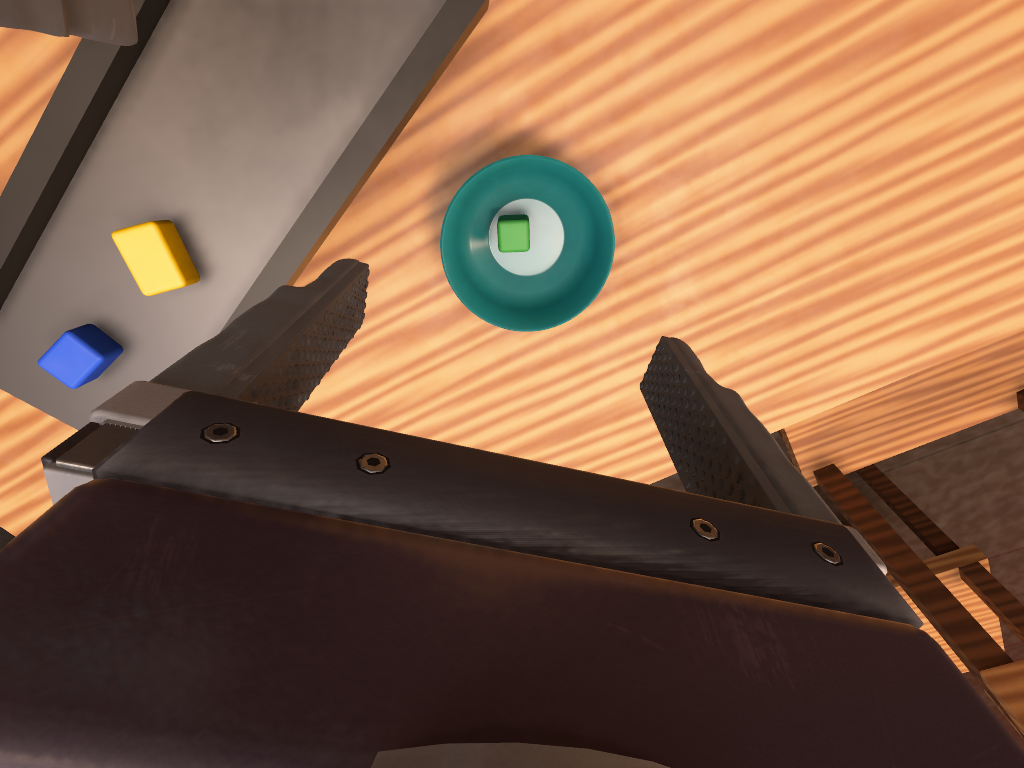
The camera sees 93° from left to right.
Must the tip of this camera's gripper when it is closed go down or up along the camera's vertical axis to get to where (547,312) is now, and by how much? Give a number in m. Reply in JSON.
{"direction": "up", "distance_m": 0.046}

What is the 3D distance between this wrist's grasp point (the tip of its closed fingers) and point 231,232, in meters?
0.283

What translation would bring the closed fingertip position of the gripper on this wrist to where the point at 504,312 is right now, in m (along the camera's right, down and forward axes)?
(-0.007, -0.046, 0.266)

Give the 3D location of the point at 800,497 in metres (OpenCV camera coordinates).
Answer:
(0.064, 0.025, 0.108)

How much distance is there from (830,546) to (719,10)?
441mm

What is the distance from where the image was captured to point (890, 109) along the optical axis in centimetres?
40.0

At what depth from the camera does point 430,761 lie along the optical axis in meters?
0.037

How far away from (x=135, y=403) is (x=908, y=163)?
0.564 meters

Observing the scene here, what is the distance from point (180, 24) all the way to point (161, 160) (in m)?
0.085

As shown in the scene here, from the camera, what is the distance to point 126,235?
1.069 feet

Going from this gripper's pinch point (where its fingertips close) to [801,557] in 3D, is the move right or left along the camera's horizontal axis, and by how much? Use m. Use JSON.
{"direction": "right", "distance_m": 0.044}

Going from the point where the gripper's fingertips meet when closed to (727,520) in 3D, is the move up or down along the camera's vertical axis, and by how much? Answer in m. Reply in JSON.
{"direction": "down", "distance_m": 0.043}

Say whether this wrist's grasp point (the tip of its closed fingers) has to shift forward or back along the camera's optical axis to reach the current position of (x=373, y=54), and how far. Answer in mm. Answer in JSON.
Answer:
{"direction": "forward", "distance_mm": 141}

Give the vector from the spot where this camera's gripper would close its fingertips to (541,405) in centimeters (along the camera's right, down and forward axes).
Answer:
(3.3, 4.5, 35.8)

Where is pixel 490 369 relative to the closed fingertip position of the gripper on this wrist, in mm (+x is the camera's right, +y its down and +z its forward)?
(-23, 5, 337)

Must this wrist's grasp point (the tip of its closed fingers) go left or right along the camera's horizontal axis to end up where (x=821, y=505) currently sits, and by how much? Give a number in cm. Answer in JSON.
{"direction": "right", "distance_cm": 6.9}

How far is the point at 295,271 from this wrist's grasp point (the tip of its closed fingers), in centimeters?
23.8

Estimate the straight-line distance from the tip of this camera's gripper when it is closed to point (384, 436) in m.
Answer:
0.116

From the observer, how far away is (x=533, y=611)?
53 millimetres

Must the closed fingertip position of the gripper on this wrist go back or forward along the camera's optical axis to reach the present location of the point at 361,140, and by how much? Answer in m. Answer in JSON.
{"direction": "forward", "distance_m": 0.141}
